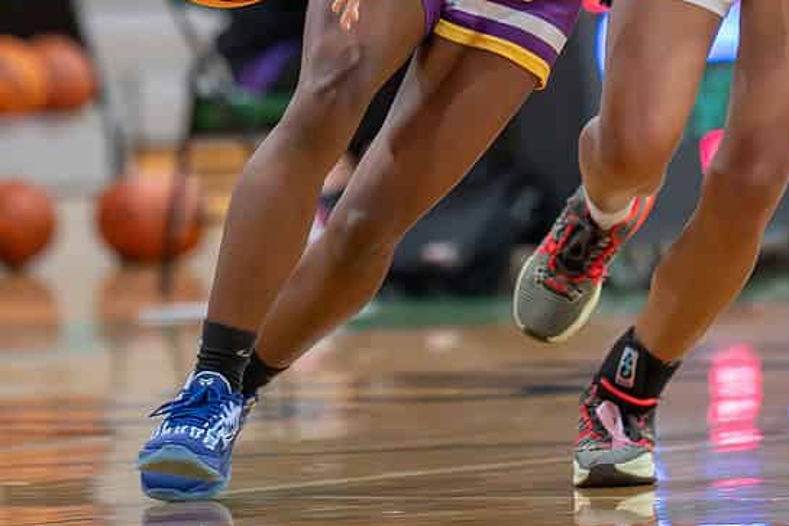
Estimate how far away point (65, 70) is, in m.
17.797
